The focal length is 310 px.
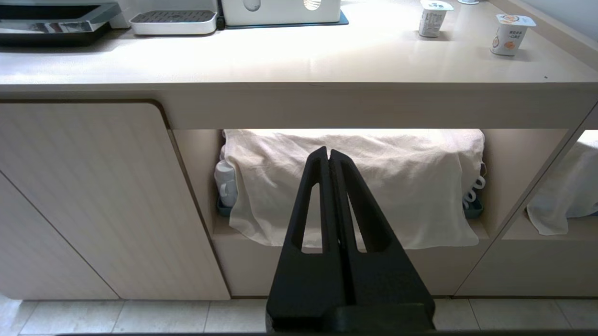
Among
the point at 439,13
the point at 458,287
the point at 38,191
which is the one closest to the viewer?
the point at 439,13

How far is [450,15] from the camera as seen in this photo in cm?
81.5

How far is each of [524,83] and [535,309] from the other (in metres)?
1.023

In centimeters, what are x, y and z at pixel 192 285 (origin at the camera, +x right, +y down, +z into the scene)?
(-36.7, 40.6, 106.4)

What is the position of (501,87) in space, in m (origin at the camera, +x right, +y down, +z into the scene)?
(0.359, -0.144, 0.545)

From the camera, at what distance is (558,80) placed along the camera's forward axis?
54.5cm

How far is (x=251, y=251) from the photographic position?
0.943 metres

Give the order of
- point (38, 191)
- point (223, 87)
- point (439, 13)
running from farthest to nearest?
1. point (38, 191)
2. point (439, 13)
3. point (223, 87)

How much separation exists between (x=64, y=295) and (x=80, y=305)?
0.067 meters

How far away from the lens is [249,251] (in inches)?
37.13

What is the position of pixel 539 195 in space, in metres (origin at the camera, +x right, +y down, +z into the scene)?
(0.725, 0.084, 0.920)

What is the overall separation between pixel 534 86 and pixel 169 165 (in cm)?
72.3

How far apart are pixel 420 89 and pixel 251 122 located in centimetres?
31.7

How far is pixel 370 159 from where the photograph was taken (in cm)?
87.1

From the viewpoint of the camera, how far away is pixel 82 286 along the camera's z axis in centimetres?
109.6

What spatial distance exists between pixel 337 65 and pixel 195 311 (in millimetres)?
1026

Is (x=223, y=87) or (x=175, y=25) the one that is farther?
(x=175, y=25)

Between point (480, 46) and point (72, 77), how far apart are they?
0.815 metres

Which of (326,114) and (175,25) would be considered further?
(175,25)

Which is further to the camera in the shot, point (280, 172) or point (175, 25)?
point (280, 172)

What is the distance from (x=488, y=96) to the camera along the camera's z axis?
1.833 feet

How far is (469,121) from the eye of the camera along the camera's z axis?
0.598 meters

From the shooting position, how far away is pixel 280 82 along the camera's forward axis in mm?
548
